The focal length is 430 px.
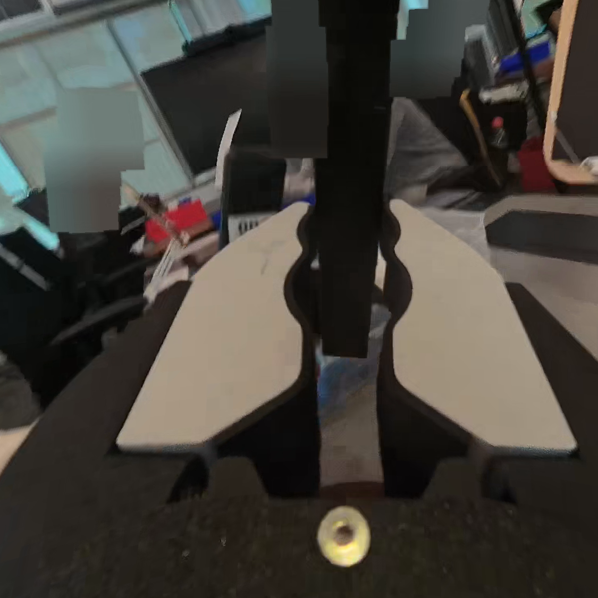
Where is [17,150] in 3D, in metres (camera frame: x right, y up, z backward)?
(-2.887, 1.604, -4.674)

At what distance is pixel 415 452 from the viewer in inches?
2.93

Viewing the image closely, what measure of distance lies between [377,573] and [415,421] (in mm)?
24

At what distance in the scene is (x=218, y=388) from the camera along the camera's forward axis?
7.5cm

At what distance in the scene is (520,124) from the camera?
8.774 ft

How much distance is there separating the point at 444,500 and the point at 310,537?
0.02m

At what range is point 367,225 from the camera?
4.68 inches

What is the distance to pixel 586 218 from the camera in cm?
55.1

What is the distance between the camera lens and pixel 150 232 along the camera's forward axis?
7.112 feet

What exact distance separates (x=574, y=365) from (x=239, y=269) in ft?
0.23

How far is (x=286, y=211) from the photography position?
11.7cm

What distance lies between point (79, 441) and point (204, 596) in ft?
0.10

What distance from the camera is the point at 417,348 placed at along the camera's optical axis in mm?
78

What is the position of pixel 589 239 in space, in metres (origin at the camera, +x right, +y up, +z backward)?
(0.378, 0.078, -0.505)

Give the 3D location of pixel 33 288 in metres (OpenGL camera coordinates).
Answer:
(-0.823, 0.054, -1.477)

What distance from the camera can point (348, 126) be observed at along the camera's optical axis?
0.317ft
